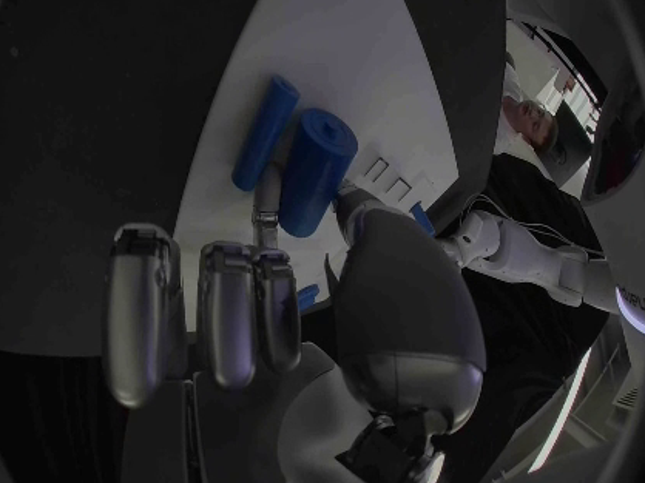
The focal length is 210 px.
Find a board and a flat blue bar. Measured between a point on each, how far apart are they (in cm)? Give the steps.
Board: at (351, 27), depth ≈ 8.4 cm
Flat blue bar: at (261, 131), depth ≈ 9.6 cm
Difference in the image plane ≈ 6.1 cm
Depth difference = 9.6 - 8.4 = 1.2 cm
Total distance = √(difference in the image plane² + depth difference²) = √(6.1² + 1.2²) = 6.2 cm
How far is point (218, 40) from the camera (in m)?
0.070
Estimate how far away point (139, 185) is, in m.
0.098
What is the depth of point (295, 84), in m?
0.097
